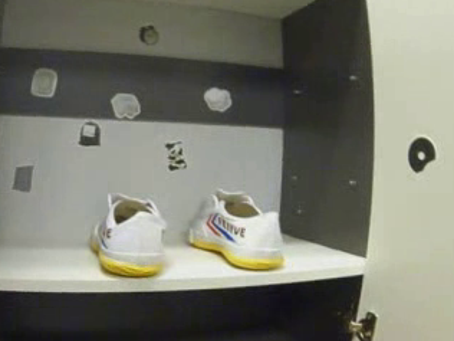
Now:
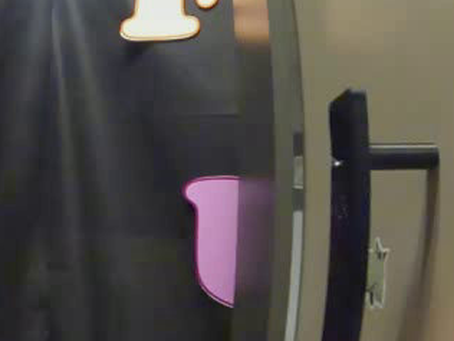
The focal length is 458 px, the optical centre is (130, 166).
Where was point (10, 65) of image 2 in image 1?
out of view
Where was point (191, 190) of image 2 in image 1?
out of view
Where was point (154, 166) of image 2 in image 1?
out of view
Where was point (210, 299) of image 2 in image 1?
out of view
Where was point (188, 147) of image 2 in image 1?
out of view
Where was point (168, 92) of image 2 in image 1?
out of view
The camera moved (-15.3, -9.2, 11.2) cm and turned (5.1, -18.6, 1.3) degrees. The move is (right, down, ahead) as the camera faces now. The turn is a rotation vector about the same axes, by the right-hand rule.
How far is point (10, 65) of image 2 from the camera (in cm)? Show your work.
In image 1: out of view, so can't triangulate
Depth by eye ≈ 86.1 cm
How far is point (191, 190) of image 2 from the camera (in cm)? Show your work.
In image 1: out of view, so can't triangulate
Depth by eye ≈ 88.6 cm
